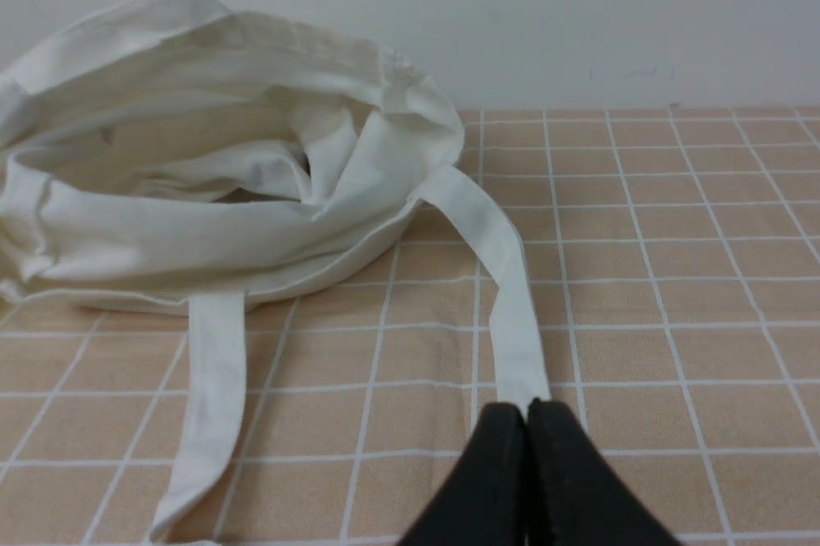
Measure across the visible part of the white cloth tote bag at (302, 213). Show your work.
Real size: about 21.8 cm
Endpoints: (64, 298), (457, 159)
Size in pixels = sqrt((457 - 64)^2 + (298 - 159)^2) = 417 px
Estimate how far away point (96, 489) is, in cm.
30.2
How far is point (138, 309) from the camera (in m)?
0.391
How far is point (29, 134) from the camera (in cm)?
37.0
